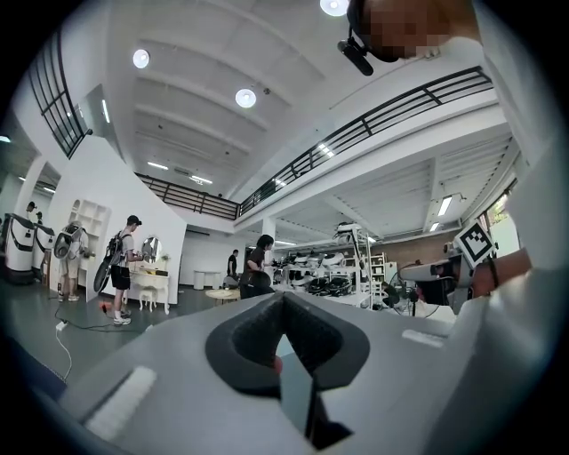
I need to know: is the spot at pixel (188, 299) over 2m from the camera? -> yes
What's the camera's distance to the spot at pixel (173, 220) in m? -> roughly 2.61m
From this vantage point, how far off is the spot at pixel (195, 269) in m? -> roughly 4.52m
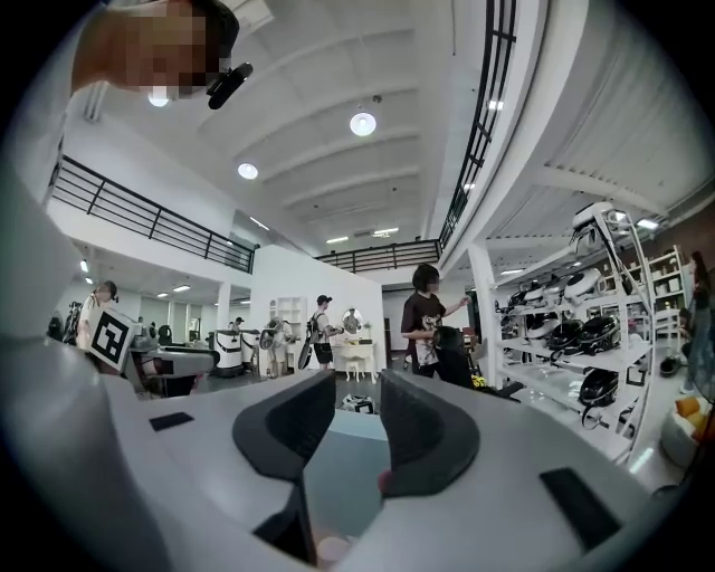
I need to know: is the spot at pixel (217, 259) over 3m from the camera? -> yes
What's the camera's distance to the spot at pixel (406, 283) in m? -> roughly 5.09m
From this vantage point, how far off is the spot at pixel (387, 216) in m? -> roughly 7.38m
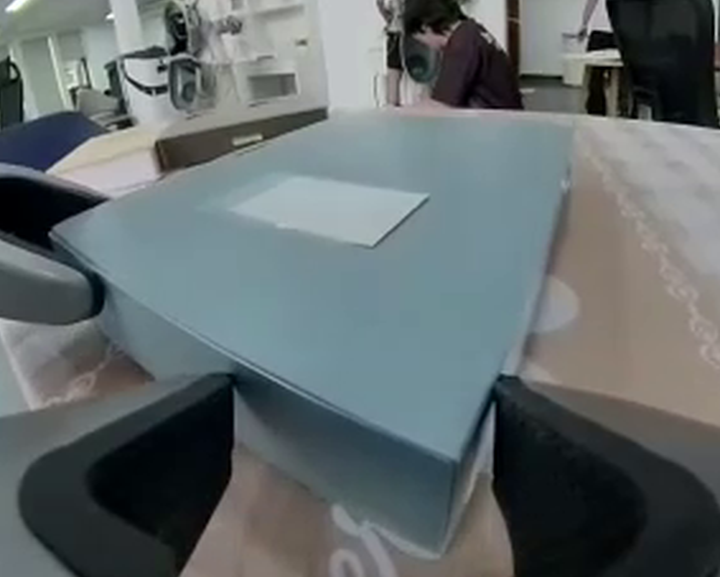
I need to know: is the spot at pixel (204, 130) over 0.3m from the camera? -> yes
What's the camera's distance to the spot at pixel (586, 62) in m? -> roughly 1.37m
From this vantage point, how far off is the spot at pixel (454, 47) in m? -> roughly 1.21m
